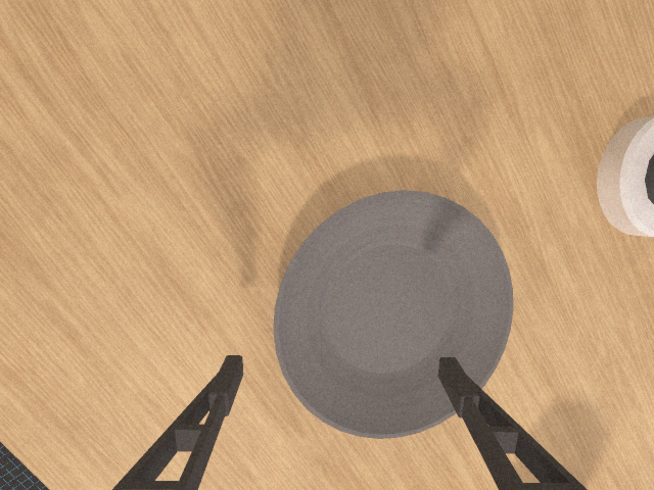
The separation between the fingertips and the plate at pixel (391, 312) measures 6.8 centimetres.
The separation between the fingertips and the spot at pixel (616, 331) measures 25.0 centimetres.
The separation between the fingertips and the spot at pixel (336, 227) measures 7.7 centimetres.
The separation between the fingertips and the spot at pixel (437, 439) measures 13.7 centimetres.
